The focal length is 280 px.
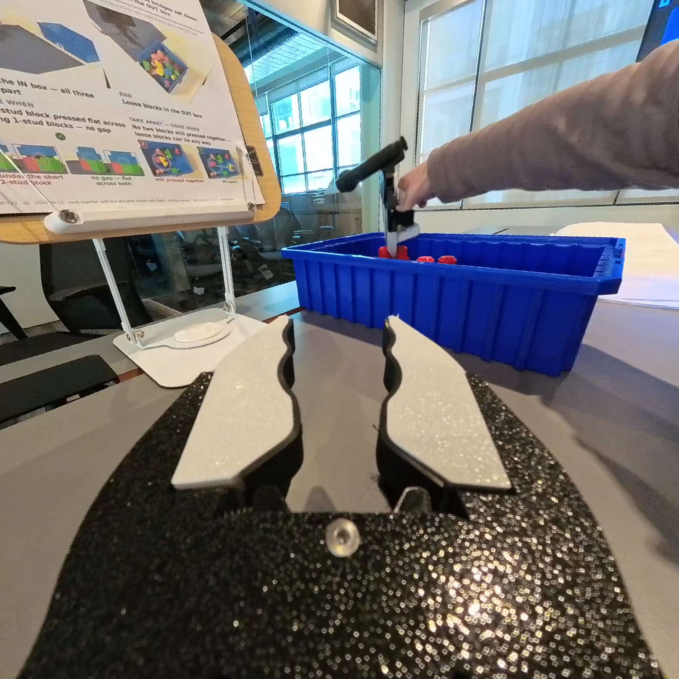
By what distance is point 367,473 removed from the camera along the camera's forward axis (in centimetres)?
19.2

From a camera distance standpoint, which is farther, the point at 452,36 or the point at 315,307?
the point at 452,36

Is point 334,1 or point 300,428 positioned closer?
point 300,428

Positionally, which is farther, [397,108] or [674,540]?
[397,108]

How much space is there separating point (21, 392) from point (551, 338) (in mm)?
538

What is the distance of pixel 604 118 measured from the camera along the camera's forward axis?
0.265 m

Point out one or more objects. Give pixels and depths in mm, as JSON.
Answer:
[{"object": "white stand", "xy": [176, 341], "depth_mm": 383}]

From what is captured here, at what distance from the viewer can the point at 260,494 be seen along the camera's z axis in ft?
0.194

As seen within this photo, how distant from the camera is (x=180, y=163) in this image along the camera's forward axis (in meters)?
0.334

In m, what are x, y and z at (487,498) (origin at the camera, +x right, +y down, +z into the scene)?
(0.031, 0.033, 0.060)

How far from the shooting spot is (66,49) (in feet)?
0.873

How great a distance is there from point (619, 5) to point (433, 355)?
14.605ft

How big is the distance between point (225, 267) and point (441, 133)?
172.90 inches

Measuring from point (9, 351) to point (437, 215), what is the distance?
4.298 m

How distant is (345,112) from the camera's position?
4105mm

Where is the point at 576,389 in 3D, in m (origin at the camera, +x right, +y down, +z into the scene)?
(0.217, 0.046, 0.261)

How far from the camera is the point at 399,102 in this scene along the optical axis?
12.266 ft

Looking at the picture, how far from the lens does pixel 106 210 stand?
10.78 inches
